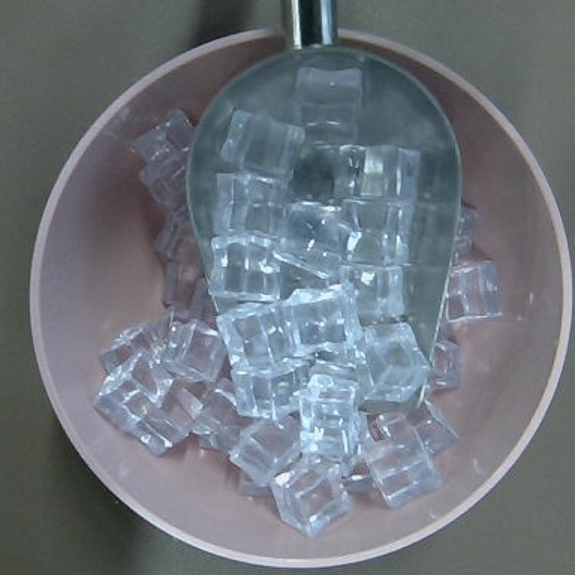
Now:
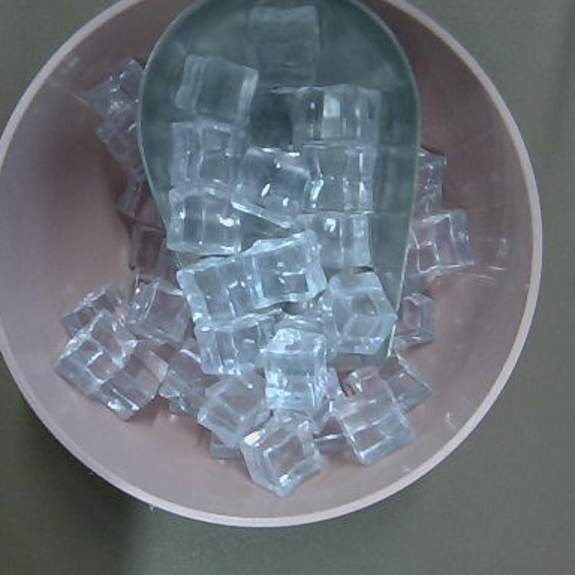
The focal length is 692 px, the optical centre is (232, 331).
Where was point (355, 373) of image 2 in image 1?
[382, 416]
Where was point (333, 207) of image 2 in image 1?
[371, 260]
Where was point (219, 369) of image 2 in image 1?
[253, 411]
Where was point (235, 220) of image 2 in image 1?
[275, 268]
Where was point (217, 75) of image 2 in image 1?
[263, 131]
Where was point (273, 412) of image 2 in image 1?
[303, 454]
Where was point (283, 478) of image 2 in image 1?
[313, 518]
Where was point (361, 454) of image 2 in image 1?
[388, 497]
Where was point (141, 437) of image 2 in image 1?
[171, 472]
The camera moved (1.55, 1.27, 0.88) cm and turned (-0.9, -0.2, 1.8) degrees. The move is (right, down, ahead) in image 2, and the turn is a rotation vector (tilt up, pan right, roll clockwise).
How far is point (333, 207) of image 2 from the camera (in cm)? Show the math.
Same point in image 1: (371, 260)
Lens distortion: small
Without the rotation = (371, 260) rotated by (0.9, 0.2, -1.8) degrees = (371, 245)
Shift in x = 371 - 333 = 38 px
Pixels from centre = 371 - 232 = 139 px
Depth = (focal length * move right - pixels from centre * move ahead) / shift = (692 * 1.55 - 139 * 0.88) / 38 = (1072.6 - 122.32) / 38 = 950.28 / 38 = 25.0 cm
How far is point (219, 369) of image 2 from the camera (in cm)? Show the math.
Same point in image 1: (253, 411)
Lens distortion: small
Without the rotation = (253, 411) rotated by (0.9, 0.2, -1.8) degrees = (258, 399)
Shift in x = 258 - 219 = 39 px
Pixels from centre = 258 - 232 = 26 px
Depth = (focal length * move right - pixels from centre * move ahead) / shift = (692 * 1.55 - 26 * 0.88) / 39 = (1072.6 - 22.88) / 39 = 1049.72 / 39 = 26.9 cm
